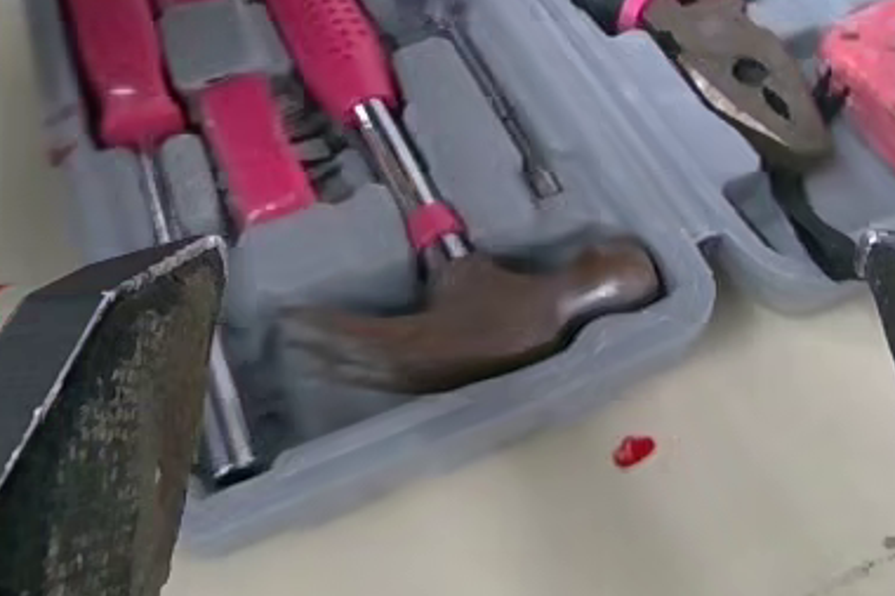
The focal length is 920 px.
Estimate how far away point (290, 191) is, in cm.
20.1
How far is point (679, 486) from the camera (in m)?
0.174
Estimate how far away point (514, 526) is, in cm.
16.9
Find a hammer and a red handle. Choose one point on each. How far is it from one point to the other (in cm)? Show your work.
Hammer: pixel (488, 321), depth: about 17.7 cm
Red handle: pixel (111, 22), depth: about 23.4 cm
Difference in the image plane: about 11.8 cm
Depth difference = 23.4 - 17.7 = 5.7 cm
Total distance = sqrt(difference in the image plane^2 + depth difference^2) = sqrt(11.8^2 + 5.7^2) = 13.1 cm
